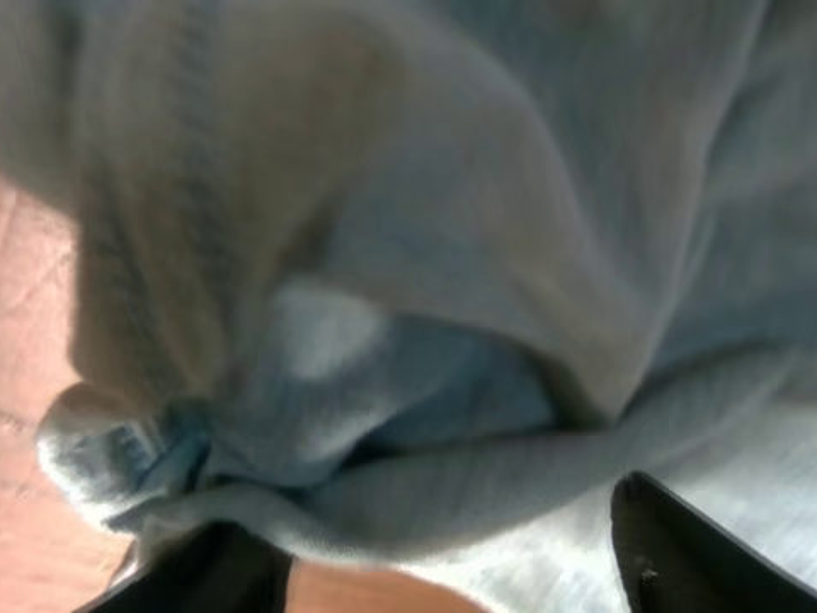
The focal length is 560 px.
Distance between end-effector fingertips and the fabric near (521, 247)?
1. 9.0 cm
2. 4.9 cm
2. 4.9 cm
